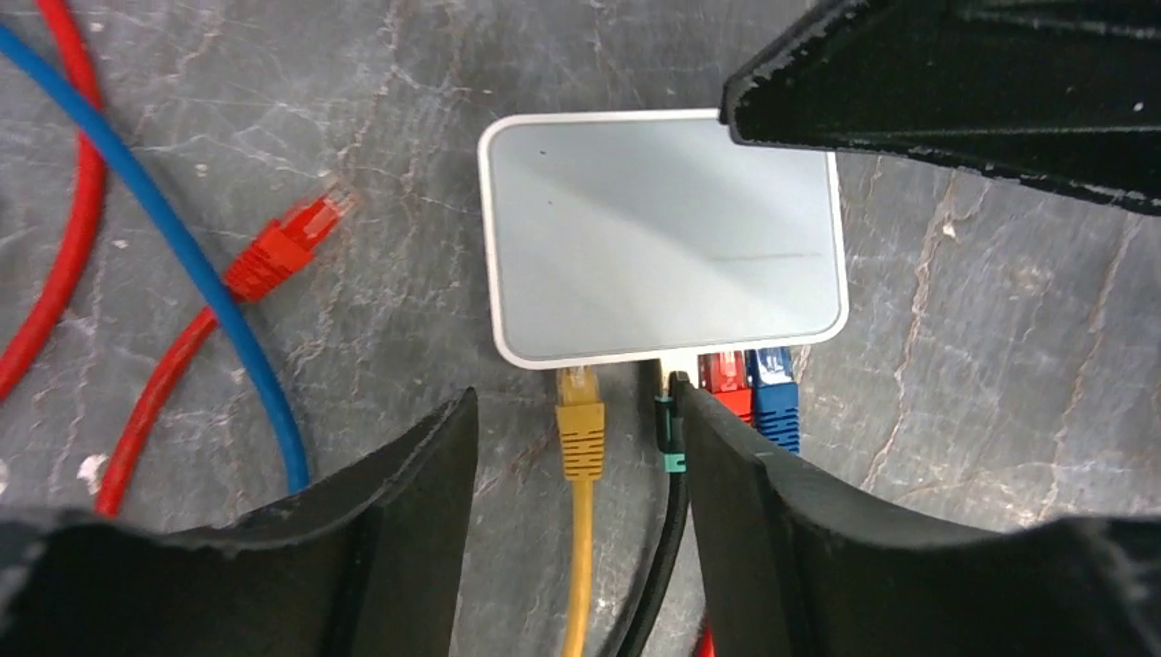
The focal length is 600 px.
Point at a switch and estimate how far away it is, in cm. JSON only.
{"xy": [664, 233], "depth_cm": 16.5}
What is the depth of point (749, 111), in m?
0.096
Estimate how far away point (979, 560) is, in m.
0.042
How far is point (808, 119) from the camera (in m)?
0.093
